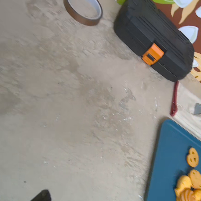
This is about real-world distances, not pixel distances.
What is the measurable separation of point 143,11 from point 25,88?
0.326m

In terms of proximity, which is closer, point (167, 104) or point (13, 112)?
point (13, 112)

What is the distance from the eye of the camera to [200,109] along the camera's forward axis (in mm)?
447

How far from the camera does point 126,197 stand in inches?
10.50

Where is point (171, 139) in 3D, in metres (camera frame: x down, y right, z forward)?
(0.093, 0.180, 0.356)

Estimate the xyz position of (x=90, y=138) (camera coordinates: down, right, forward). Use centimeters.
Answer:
(6.7, -1.6, 28.5)

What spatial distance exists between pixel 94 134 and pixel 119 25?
26.4 centimetres

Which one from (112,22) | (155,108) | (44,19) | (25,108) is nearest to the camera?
(25,108)

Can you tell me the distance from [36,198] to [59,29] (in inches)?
12.93

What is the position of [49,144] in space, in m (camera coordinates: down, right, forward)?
(0.066, -0.079, 0.258)

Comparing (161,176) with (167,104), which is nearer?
(161,176)

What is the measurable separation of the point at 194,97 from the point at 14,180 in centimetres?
49.4

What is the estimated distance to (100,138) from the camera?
11.49 inches

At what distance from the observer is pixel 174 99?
0.415m

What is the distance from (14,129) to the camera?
24.9 cm

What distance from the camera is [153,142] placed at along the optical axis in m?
0.337

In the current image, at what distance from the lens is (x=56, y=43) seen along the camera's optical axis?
33.5cm

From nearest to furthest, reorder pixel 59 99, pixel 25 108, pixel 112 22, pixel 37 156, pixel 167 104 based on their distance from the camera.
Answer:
pixel 37 156
pixel 25 108
pixel 59 99
pixel 167 104
pixel 112 22

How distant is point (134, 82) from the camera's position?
38.2 centimetres

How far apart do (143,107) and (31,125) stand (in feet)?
0.785

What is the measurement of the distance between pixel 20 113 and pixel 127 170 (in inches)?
8.14

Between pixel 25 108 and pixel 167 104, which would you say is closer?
pixel 25 108

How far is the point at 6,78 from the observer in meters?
0.274
